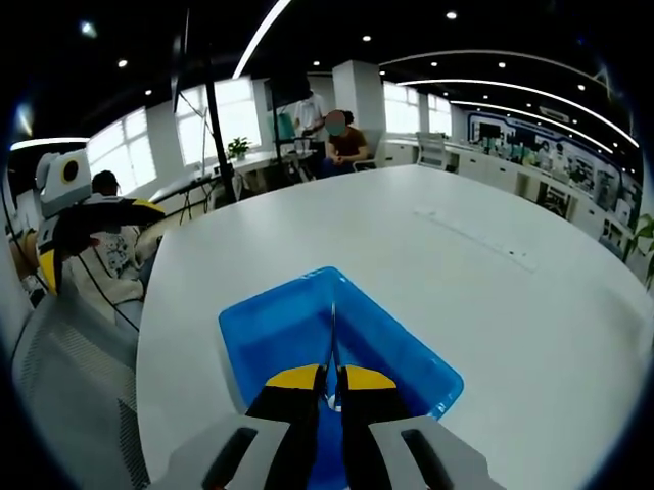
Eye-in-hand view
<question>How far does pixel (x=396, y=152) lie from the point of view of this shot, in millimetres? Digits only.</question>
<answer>2913</answer>
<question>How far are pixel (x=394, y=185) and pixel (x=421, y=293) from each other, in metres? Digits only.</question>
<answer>0.509</answer>
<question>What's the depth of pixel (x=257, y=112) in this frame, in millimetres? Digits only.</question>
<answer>3347</answer>
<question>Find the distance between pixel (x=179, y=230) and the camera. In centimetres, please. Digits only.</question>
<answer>52.6</answer>
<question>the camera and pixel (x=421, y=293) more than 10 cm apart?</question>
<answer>Yep.</answer>
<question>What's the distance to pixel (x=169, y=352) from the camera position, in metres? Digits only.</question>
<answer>0.189</answer>
